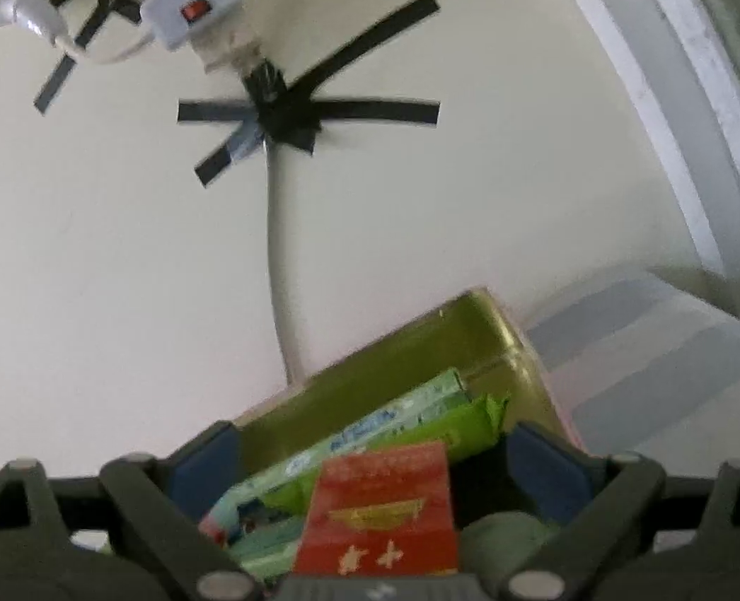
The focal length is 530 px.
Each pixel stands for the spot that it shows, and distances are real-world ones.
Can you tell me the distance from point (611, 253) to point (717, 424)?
0.24 m

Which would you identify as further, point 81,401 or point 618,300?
point 81,401

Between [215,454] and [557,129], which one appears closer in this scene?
[215,454]

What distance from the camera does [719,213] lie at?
36.2 cm

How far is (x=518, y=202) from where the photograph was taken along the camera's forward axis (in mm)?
412

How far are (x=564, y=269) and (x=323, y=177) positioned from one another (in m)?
0.21

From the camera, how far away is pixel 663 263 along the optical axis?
417 mm

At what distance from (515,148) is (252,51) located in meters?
0.23

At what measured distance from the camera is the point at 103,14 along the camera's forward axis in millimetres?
376

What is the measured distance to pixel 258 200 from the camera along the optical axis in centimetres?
42.1

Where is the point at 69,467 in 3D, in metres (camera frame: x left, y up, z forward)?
(0.345, -0.189, 0.511)

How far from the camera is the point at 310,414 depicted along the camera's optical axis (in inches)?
16.41

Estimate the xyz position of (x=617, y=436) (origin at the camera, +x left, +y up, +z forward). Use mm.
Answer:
(-124, -68, 238)

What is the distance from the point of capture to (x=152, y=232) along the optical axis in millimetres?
432

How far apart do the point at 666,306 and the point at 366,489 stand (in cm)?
24.7

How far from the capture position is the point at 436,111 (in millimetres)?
395

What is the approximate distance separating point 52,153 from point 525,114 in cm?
42.1

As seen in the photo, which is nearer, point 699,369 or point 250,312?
point 699,369

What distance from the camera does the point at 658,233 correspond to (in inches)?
16.20

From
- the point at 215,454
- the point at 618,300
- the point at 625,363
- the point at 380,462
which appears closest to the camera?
the point at 215,454

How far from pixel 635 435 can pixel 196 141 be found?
38.4cm

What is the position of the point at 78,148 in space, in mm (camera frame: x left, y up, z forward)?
(266, 139, 414)

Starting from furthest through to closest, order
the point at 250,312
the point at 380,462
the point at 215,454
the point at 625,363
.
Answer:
the point at 250,312 → the point at 625,363 → the point at 380,462 → the point at 215,454
